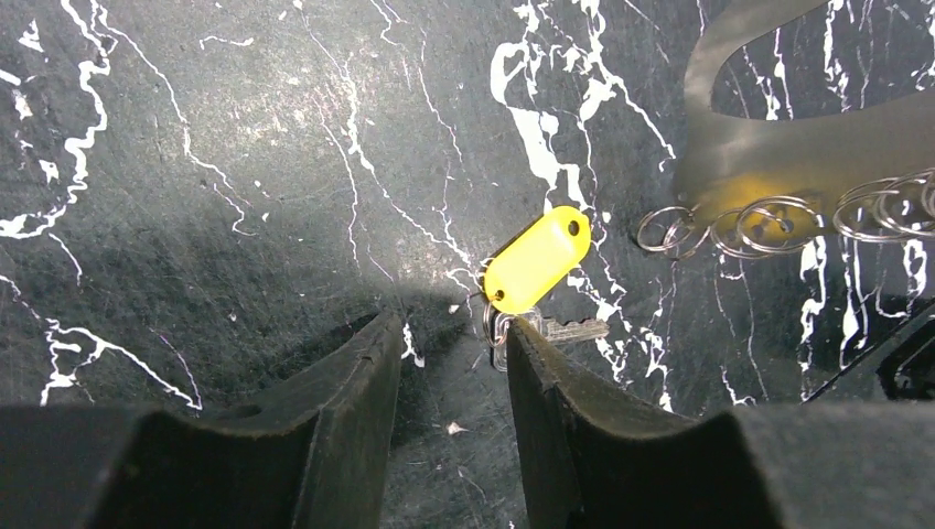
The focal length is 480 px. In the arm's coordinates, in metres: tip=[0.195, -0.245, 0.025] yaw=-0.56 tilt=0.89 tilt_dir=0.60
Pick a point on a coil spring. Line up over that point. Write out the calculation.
Coil spring: at (874, 208)
Spot straight below the gripper: (436, 319)
Error right in the image: about 0.090 m
Error up in the image: about 0.036 m
Image right, in the arm's axes = (cos(yaw), sin(yaw)) = (cos(-0.56), sin(-0.56)) = (0.847, -0.531)
Image up, in the arm's axes = (-sin(yaw), cos(yaw)) = (0.531, 0.847)
Move = error right * image right + error up * image up = 0.090 * (0.847, -0.531) + 0.036 * (0.531, 0.847) = (0.095, -0.017) m
New position = tip + move = (0.195, -0.245) + (0.095, -0.017) = (0.290, -0.262) m
Distance to move = sqrt(0.095^2 + (-0.017)^2) = 0.097 m
Lined up before the move (within 0.02 m)? 0.097 >= 0.02, so no
